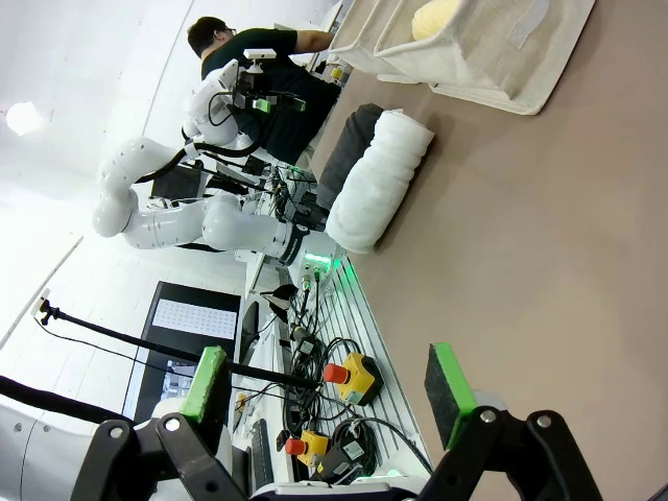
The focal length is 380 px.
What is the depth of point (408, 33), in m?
0.508
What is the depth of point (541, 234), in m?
0.293
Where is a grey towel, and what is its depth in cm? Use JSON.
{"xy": [356, 138], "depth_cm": 65.5}
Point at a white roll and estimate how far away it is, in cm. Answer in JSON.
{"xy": [367, 203], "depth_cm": 51.9}
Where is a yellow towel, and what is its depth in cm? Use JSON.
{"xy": [432, 16], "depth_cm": 42.9}
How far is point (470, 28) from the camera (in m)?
0.274
